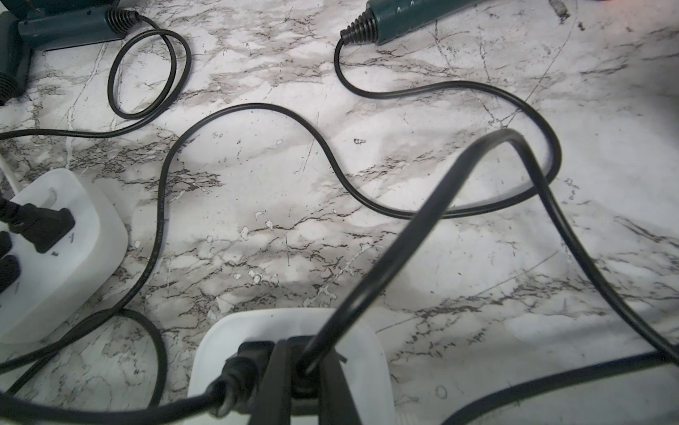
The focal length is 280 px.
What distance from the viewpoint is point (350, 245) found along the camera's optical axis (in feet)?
0.606

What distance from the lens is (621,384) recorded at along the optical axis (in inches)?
5.90

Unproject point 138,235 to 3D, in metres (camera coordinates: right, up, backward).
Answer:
(-0.156, -0.017, -0.196)

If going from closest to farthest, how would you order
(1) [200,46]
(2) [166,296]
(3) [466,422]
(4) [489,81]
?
(3) [466,422]
(2) [166,296]
(4) [489,81]
(1) [200,46]

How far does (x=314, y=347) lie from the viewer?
81 mm

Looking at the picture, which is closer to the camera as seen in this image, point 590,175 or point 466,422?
point 466,422

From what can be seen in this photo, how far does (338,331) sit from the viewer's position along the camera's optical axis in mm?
78

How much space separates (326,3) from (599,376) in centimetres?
34.1

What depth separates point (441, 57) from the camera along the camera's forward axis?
24.0 cm

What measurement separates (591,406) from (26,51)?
585mm

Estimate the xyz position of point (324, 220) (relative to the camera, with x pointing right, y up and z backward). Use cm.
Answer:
(-1.2, -0.5, -19.2)

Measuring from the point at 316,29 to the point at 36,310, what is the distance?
0.307m

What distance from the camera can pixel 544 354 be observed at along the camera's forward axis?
0.156 m

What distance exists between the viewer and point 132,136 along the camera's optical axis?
0.774ft

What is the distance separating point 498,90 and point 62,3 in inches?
18.56

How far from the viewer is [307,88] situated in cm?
24.1

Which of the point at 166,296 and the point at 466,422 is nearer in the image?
the point at 466,422

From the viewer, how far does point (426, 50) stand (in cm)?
24.5

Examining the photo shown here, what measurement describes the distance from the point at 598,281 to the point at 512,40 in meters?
0.183

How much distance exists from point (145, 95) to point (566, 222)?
0.354m

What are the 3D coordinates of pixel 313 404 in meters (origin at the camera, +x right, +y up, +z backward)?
(-0.008, -0.054, -0.084)

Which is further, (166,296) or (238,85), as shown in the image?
(238,85)

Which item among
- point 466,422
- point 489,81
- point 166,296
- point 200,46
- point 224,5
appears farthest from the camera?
point 224,5
